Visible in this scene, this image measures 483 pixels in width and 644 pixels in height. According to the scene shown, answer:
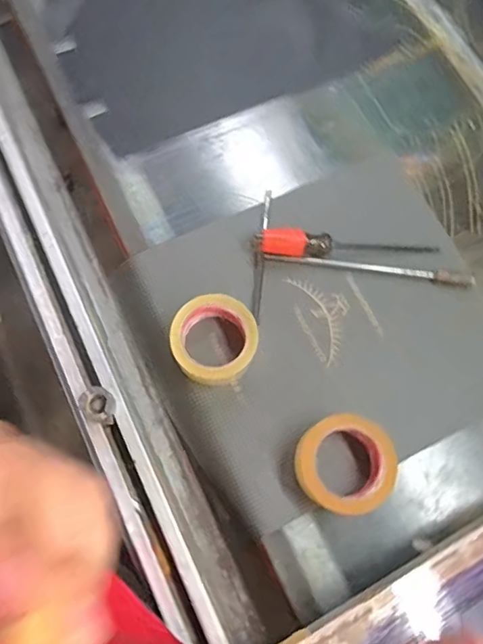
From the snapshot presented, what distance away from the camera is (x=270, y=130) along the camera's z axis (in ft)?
2.402

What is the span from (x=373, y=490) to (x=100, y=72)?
69.4 cm

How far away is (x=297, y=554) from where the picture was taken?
1.881 feet

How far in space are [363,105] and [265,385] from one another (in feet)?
1.404

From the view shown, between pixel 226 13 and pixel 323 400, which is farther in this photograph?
pixel 226 13

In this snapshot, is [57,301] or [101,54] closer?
[57,301]

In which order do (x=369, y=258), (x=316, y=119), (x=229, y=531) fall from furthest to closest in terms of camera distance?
(x=316, y=119), (x=369, y=258), (x=229, y=531)

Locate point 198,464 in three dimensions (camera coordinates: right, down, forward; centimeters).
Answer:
(-5.4, 17.8, 63.1)

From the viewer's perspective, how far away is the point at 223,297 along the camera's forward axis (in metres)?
0.608

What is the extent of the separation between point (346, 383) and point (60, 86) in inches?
23.30

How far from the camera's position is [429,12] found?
30.95 inches

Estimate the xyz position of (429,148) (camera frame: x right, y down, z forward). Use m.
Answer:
(0.265, -0.244, 0.711)

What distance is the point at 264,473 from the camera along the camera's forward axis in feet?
2.040

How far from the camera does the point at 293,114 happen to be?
739 millimetres

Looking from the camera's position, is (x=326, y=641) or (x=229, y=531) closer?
(x=326, y=641)

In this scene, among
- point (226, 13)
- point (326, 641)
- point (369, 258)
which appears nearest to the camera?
point (326, 641)

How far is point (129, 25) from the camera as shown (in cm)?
77.8

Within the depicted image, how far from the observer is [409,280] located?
2.169 ft

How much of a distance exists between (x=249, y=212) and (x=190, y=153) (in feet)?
0.402

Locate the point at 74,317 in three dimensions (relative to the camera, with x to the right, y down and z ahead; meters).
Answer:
(-0.208, -0.005, 0.628)

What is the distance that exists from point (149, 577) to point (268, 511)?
152 mm

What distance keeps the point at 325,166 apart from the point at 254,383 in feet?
1.047

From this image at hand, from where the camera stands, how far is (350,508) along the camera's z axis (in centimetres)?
55.6
